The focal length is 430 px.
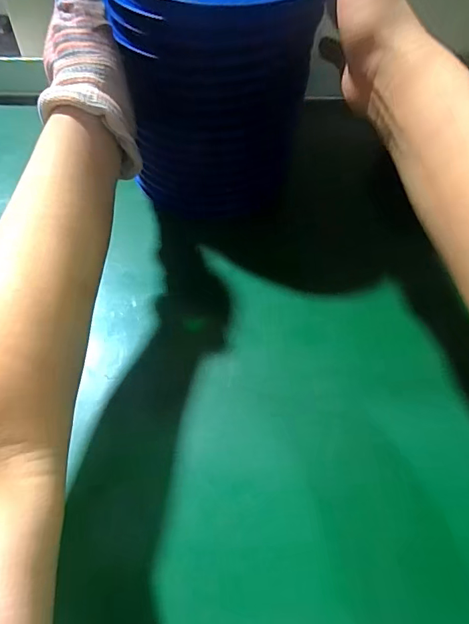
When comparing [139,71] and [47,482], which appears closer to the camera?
[47,482]

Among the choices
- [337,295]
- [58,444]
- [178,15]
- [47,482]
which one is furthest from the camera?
[337,295]

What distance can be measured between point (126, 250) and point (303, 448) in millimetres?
241

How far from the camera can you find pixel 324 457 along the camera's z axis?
1.027ft

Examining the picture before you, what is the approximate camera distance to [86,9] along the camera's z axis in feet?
0.883

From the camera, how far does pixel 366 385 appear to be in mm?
343

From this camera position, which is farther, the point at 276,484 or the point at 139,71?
the point at 139,71

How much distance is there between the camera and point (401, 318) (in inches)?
14.72

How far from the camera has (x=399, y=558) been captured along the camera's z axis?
28.5cm

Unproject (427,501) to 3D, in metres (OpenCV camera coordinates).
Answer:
(0.135, 0.134, 0.300)

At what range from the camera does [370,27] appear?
261mm

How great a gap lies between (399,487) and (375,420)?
4.9 centimetres

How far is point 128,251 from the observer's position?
40.8 cm

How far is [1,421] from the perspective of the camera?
0.196 m

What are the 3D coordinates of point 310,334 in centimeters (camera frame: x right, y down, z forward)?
(6.5, 2.0, 37.1)

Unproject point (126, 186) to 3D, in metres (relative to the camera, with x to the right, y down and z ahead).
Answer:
(-0.110, -0.126, 0.432)

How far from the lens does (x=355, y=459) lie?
0.314 metres

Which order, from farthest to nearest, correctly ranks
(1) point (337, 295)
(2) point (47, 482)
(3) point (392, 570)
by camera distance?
(1) point (337, 295)
(3) point (392, 570)
(2) point (47, 482)

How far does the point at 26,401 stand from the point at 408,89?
27.2 cm

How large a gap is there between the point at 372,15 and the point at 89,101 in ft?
0.573

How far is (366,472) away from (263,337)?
0.430 feet

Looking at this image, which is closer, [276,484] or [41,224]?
[41,224]

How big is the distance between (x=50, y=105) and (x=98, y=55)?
4.3 cm
